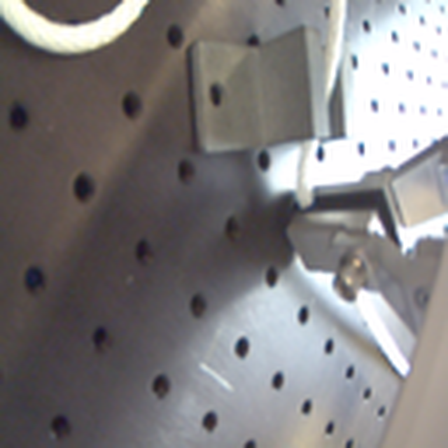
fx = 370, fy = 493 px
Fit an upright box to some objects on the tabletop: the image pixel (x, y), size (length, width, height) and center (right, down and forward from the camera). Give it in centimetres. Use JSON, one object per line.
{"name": "gray metal bracket", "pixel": [243, 96], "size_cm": [4.9, 2.9, 2.9], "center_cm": [1.7, -3.5, 12.6]}

